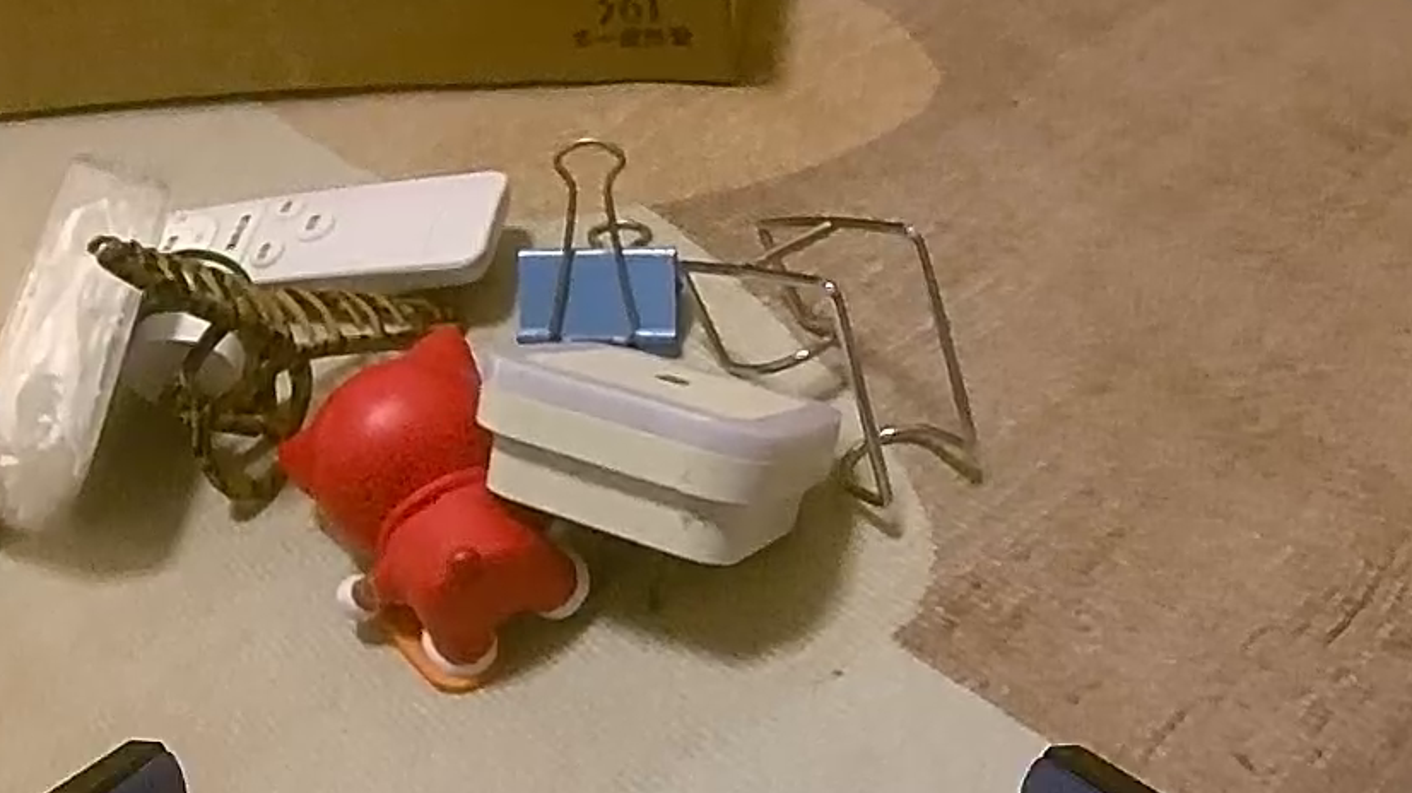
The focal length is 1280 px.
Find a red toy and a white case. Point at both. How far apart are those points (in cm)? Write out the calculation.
Red toy: at (394, 458), depth ≈ 26.7 cm
White case: at (677, 458), depth ≈ 23.6 cm
Gap across the image ≈ 5.8 cm
Depth gap = 26.7 - 23.6 = 3.1 cm
Straight-line distance = √(gap across the image² + depth gap²) = √(5.8² + 3.1²) = 6.6 cm
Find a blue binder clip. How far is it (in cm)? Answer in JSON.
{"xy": [611, 289], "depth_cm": 32.4}
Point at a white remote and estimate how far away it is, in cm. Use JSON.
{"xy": [412, 234], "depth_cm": 33.8}
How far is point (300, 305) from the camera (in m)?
0.310
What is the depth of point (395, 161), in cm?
39.5
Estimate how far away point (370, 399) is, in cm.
27.4
